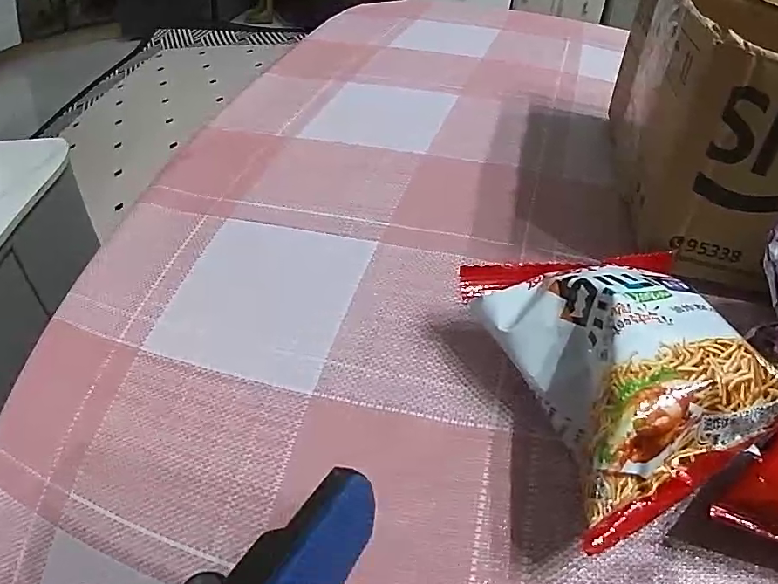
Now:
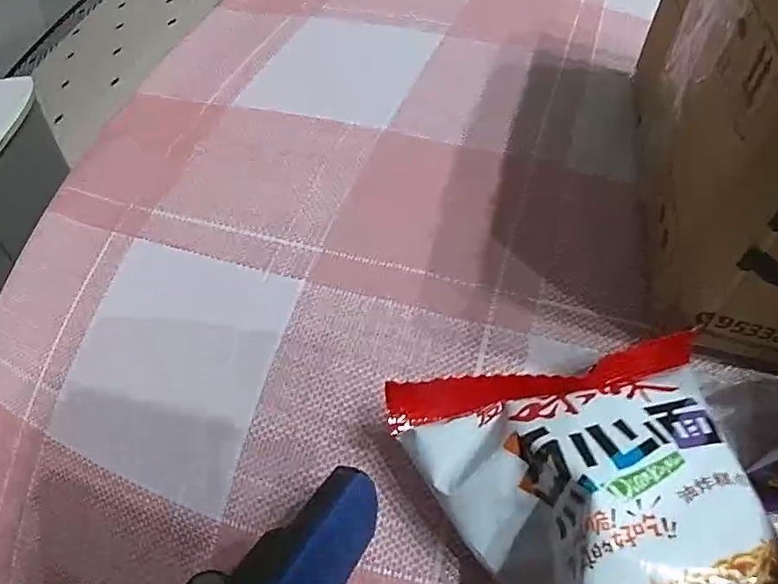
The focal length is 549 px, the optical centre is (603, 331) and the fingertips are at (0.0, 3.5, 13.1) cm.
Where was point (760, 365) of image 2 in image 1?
[729, 291]
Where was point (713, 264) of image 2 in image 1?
[675, 200]
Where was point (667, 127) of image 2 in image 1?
[636, 134]
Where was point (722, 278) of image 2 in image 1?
[683, 208]
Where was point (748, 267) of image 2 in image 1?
[700, 191]
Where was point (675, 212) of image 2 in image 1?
[647, 180]
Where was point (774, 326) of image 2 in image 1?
[728, 246]
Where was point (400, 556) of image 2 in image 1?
[465, 410]
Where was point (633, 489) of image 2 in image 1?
[640, 298]
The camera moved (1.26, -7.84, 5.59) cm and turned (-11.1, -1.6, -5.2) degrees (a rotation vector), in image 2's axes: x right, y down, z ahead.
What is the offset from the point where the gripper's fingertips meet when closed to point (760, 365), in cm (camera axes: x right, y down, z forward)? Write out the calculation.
Match in image 1: (729, 291)
Lens distortion: small
Without the rotation = (729, 291) rotated by (11.1, 1.6, 5.2) degrees = (758, 194)
Shift in y = 194 - 365 = -171 px
Pixels from centre = 194 - 331 = -137 px
Depth = (focal length * move down - pixels from centre * move ahead) / shift = (549 * (-7.84) - (-137) * 5.59) / (-171) = (-4304.16 - (-765.83)) / (-171) = -3538.33 / (-171) = 20.7 cm
Right of the camera = (x - centre x) * depth / focal length = (760 - 603) * 20.7 / 549 = 5.9 cm
Down from the camera = (y - centre y) * depth / focal length = (365 - 331) * 20.7 / 549 = 1.3 cm
Offset = (right, down, depth) - fingertips = (5.9, 1.3, 20.7) - (0.0, 3.5, 13.1) = (5.9, -2.2, 7.6) cm
Between the fingers? no
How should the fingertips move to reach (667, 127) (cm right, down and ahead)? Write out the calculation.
Match in image 1: (636, 134)
Lens distortion: small
Without the rotation = (636, 134) rotated by (11.1, 1.6, 5.2) degrees = (680, 8)
Shift in y = 8 - 127 = -119 px
Pixels from centre = 8 - 331 = -323 px
Depth = (focal length * move down - pixels from centre * move ahead) / shift = (549 * (-7.84) - (-323) * 5.59) / (-119) = (-4304.16 - (-1805.57)) / (-119) = -2498.59 / (-119) = 21.0 cm
Right of the camera ≈ 2.6 cm
Down from the camera ≈ -8.2 cm
Offset = (right, down, depth) - fingertips = (2.6, -8.2, 21.0) - (0.0, 3.5, 13.1) = (2.6, -11.7, 7.9) cm
Between the fingers? no
